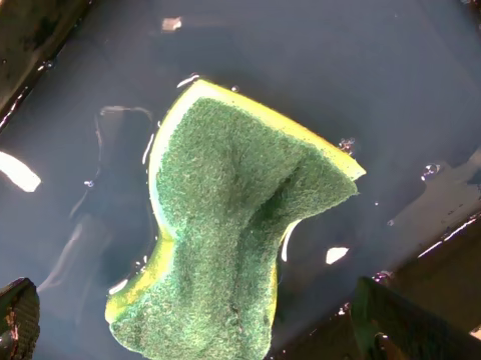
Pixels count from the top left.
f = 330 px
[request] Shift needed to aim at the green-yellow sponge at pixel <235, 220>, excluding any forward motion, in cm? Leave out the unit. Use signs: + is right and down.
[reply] 1.5, -0.9
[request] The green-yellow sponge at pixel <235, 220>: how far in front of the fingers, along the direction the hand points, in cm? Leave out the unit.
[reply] 2.6
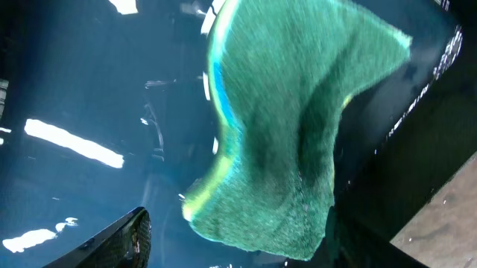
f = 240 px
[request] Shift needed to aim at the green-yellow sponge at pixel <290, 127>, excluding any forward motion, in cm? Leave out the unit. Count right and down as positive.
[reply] 2.1, -3.3
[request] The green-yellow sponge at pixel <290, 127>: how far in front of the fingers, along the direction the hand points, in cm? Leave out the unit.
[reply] 1.6
